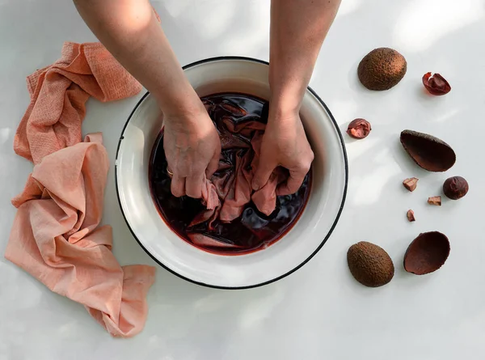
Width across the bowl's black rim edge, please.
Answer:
about 0.360 meters
